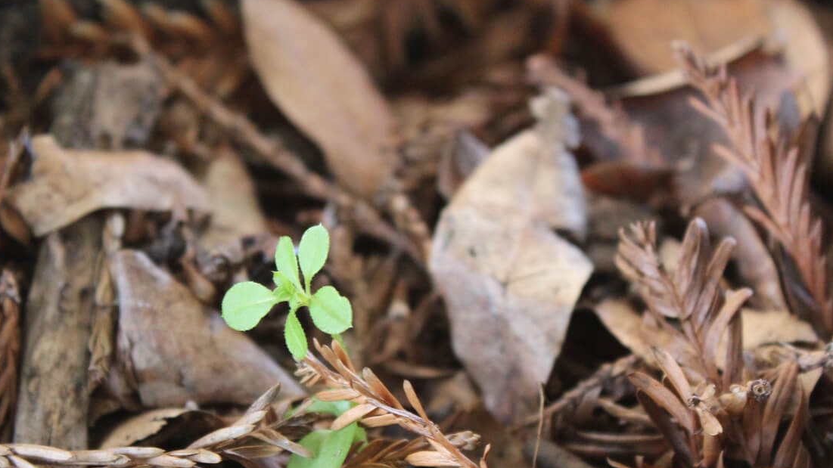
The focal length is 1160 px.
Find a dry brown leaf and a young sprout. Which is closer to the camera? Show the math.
Dry brown leaf: at (516, 258), depth ~ 19.1 cm
Young sprout: at (332, 322), depth ~ 15.1 cm
Compare the depths: 15.1 < 19.1
Answer: young sprout
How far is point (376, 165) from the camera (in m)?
0.230
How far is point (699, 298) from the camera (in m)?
0.165
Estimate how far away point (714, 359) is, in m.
0.163
